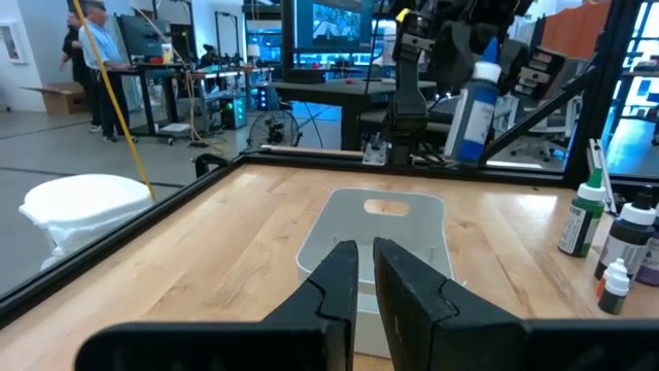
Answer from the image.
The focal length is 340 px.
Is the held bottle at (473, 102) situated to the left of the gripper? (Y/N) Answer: N
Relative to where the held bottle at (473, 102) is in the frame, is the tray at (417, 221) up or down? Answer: down
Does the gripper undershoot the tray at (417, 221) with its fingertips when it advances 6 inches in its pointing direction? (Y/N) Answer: Y
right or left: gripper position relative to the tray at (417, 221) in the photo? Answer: left
